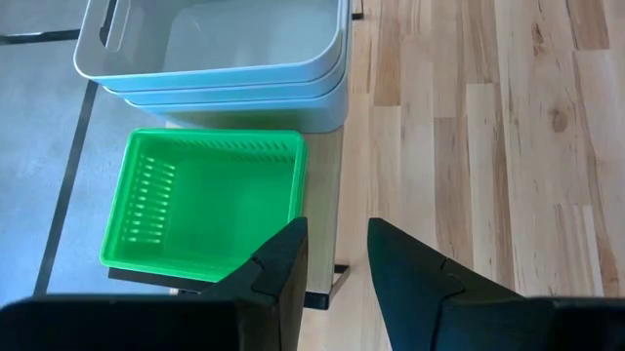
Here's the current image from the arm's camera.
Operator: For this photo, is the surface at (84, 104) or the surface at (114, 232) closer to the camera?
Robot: surface at (114, 232)
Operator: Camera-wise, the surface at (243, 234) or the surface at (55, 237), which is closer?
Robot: surface at (243, 234)
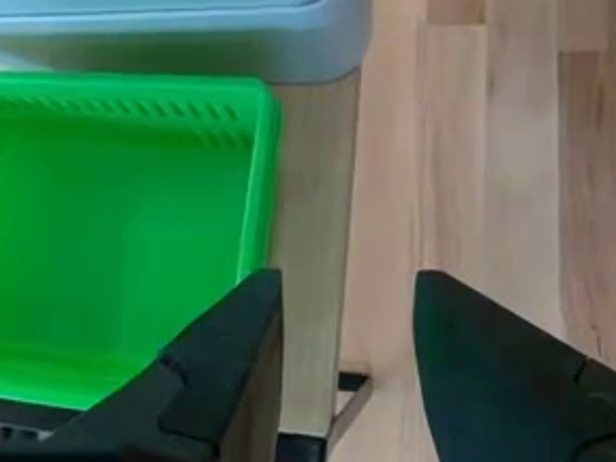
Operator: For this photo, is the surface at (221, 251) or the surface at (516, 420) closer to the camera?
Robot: surface at (516, 420)
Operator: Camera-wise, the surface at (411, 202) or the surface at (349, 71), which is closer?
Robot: surface at (349, 71)
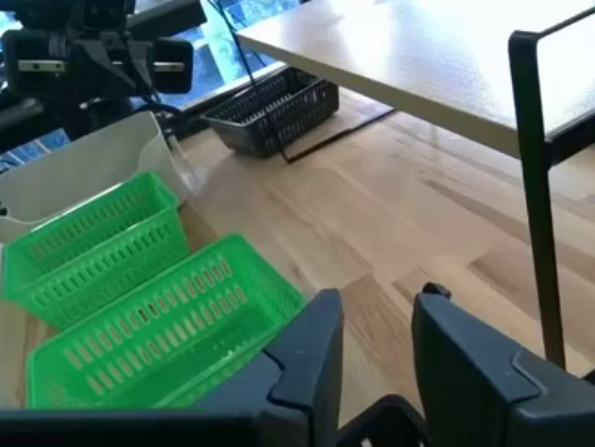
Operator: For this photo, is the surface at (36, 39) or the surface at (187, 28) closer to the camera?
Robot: surface at (36, 39)
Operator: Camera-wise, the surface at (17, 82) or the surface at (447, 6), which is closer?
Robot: surface at (447, 6)
